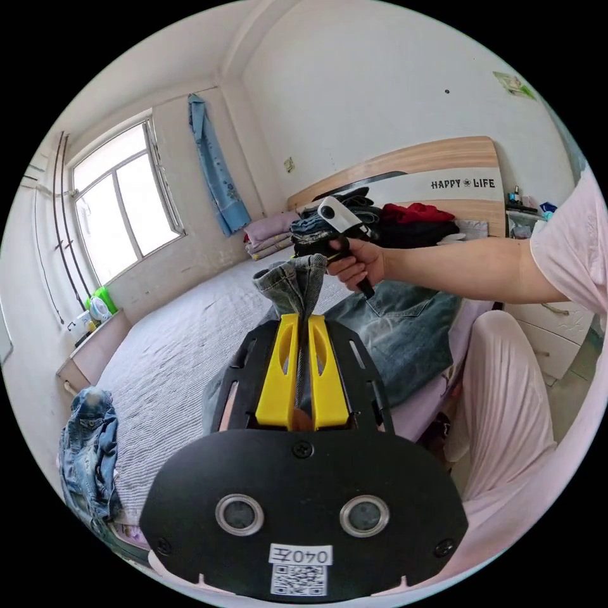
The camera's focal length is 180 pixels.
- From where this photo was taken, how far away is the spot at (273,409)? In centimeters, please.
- Around 6.4 centimeters
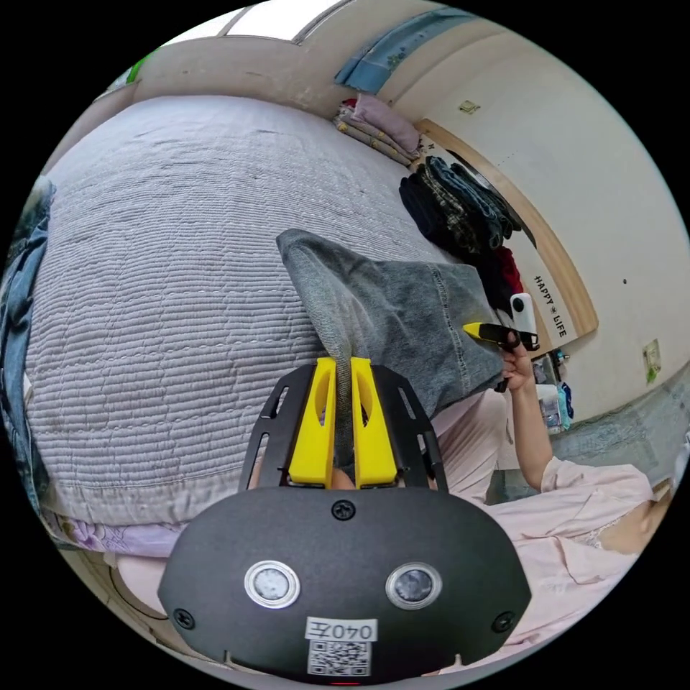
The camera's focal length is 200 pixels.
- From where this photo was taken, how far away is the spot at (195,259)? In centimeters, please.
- Around 21.4 centimeters
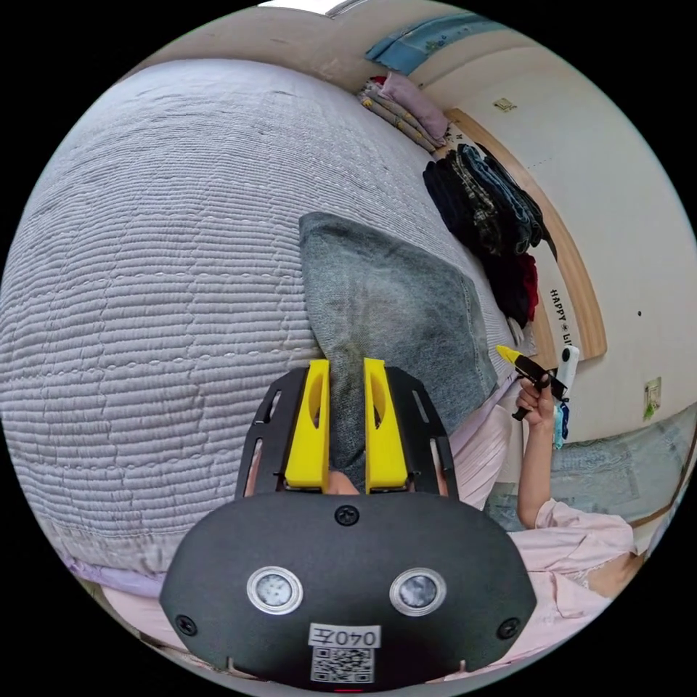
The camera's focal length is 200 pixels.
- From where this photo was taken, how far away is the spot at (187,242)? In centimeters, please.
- Around 13.5 centimeters
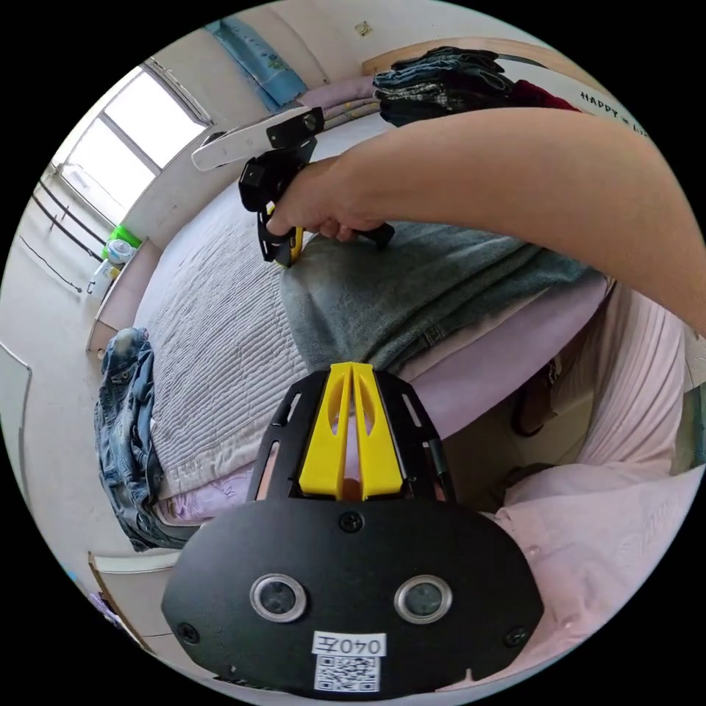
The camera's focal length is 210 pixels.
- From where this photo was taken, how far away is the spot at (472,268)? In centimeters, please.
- Around 16.4 centimeters
